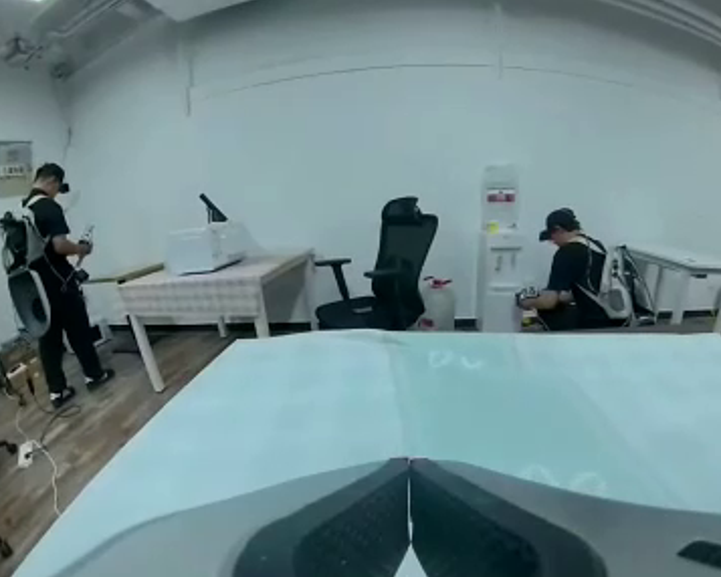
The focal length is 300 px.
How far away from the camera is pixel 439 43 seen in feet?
6.426

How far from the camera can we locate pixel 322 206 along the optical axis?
7.770 ft

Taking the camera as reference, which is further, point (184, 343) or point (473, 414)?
point (184, 343)

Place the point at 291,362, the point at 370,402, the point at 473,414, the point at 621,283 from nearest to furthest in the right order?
the point at 473,414, the point at 370,402, the point at 291,362, the point at 621,283

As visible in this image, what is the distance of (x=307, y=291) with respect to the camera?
8.163ft

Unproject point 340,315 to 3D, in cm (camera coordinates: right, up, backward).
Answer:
(-12.0, -15.9, -179.2)

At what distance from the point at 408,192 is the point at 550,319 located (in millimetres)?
1354

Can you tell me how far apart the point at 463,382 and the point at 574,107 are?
8.559ft

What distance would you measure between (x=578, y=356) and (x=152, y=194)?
10.682ft

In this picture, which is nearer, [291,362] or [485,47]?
[291,362]

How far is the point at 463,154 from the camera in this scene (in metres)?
2.113

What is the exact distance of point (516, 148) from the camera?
6.668 ft

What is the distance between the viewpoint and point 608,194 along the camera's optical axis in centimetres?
196.2

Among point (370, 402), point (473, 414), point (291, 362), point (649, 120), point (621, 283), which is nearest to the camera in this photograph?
point (473, 414)

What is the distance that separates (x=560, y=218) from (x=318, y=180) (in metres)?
1.731

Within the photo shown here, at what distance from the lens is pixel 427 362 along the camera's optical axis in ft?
1.717

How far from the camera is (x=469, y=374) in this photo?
47.1 centimetres

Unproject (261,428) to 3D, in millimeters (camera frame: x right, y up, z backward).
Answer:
(-144, -197, -405)

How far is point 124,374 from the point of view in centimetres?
211.5

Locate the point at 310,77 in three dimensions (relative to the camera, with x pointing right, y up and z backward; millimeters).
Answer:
(-428, 1649, -2166)

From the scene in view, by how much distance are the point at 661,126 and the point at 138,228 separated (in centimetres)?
481.9

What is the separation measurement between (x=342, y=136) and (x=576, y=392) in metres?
2.320

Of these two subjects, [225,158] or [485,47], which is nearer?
[485,47]
